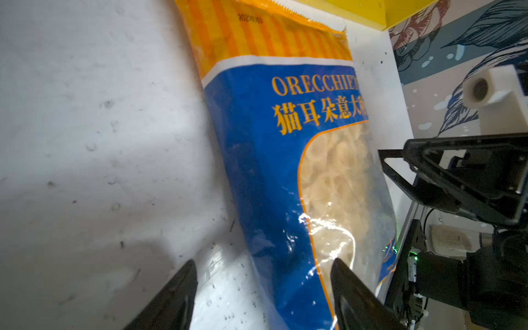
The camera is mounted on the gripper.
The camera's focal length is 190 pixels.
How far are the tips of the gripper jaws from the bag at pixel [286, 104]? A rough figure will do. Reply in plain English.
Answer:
The bag lies roughly 9 centimetres from the fingertips.
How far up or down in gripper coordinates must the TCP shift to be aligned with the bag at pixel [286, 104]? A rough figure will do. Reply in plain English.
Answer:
It's 7 centimetres up.
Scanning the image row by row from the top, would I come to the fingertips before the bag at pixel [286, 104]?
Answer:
No.
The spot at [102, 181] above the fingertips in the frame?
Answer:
Yes.
